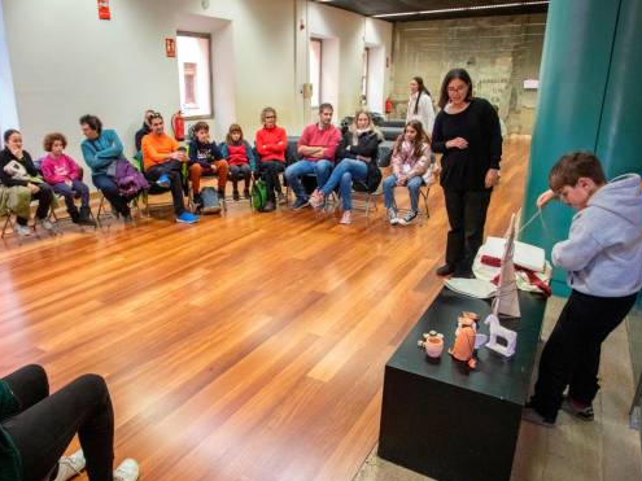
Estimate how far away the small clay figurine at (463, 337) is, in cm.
210.5
